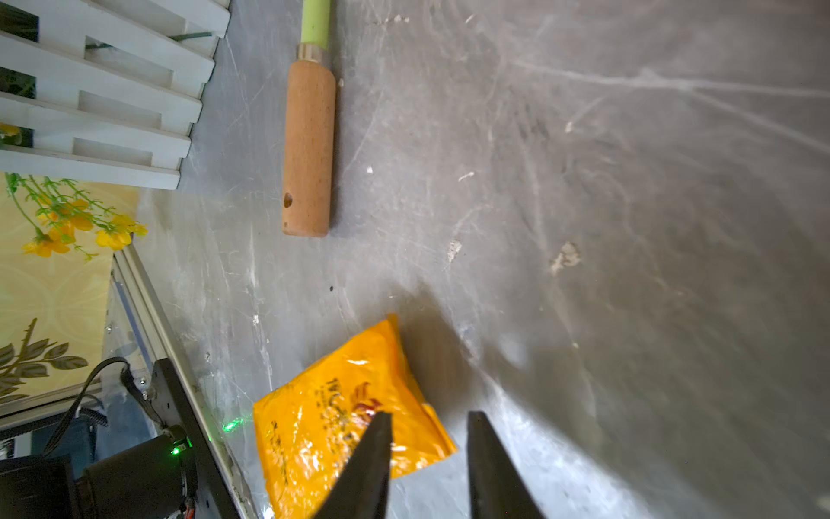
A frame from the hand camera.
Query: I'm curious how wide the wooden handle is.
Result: Just about 2.4 centimeters.
